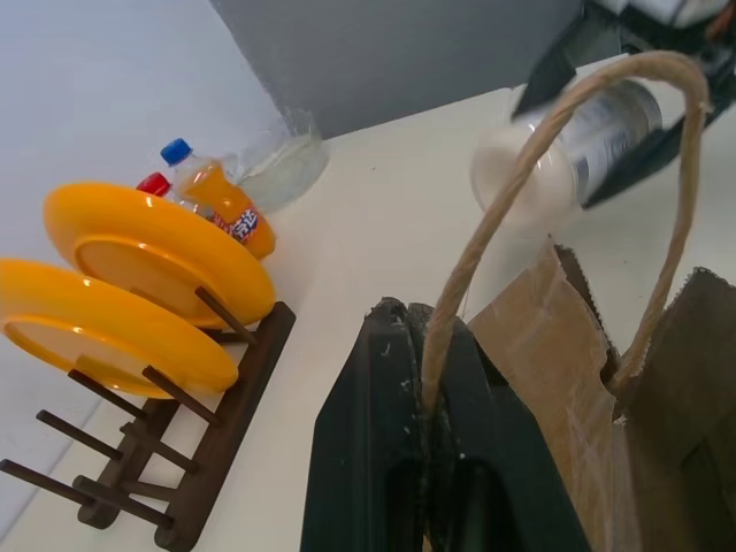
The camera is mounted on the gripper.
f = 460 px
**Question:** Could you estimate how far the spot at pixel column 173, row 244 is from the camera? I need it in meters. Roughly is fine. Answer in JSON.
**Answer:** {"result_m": 0.32}

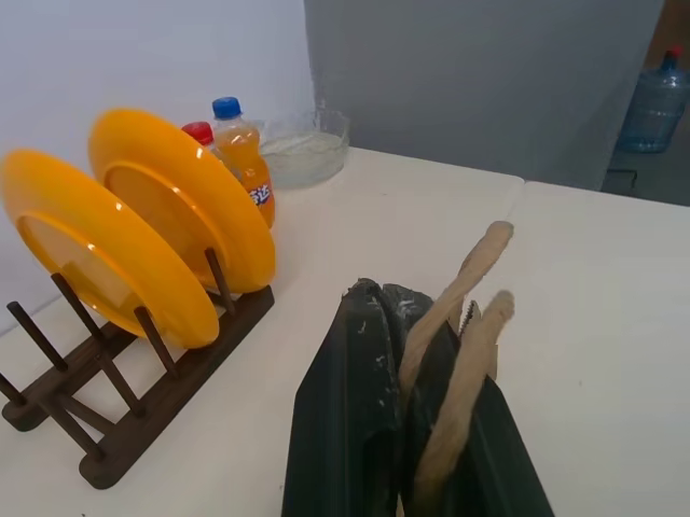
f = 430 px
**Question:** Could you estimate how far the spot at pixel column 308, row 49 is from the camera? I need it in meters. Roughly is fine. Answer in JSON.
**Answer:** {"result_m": 0.84}

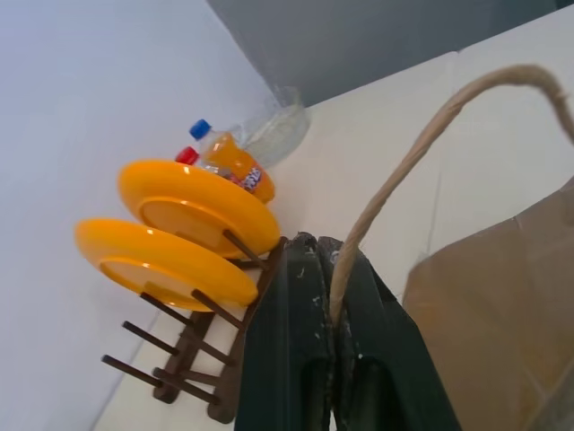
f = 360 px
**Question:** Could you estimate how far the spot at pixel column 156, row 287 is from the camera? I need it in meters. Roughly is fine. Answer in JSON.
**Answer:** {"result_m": 0.36}

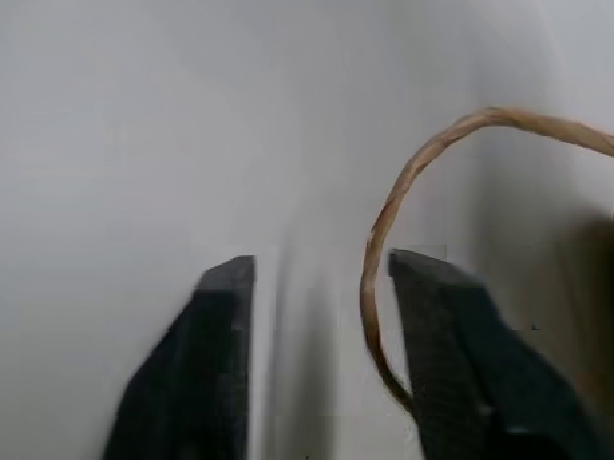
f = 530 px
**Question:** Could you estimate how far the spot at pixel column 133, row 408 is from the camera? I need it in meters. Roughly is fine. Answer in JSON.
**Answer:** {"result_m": 0.06}

